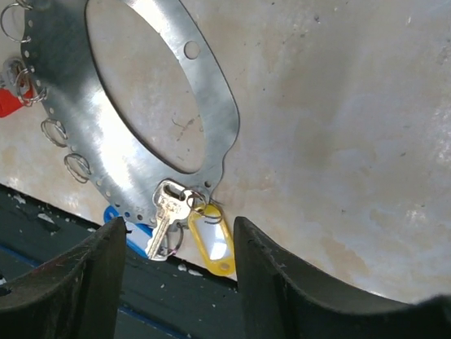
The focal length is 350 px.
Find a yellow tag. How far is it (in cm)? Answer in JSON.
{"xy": [211, 234], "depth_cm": 21.8}
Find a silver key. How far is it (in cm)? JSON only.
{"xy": [172, 209], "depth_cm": 22.1}
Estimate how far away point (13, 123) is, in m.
0.263
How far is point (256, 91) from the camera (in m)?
0.176
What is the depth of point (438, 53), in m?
0.139
